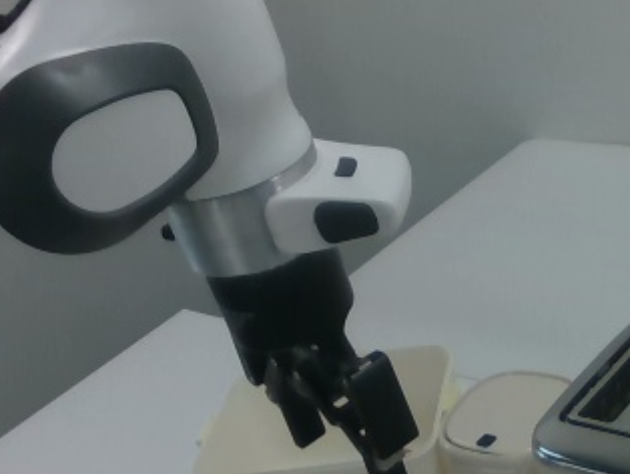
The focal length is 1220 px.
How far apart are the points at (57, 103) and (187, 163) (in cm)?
6.6
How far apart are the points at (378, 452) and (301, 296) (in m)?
0.10
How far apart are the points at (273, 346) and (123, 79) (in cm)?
18.2
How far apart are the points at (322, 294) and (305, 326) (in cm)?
2.0
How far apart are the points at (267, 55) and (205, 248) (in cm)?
10.5
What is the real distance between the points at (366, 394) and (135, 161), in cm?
18.5
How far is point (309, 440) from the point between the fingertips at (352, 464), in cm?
4.3
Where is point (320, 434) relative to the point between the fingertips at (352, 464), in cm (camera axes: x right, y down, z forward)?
-2.5, -1.7, 3.1
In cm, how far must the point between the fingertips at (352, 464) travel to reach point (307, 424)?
4.6
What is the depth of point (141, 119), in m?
0.55
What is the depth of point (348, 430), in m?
0.71
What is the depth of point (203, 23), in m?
0.57
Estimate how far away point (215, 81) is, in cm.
58.4
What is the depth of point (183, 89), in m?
0.56
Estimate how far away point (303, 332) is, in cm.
67.3
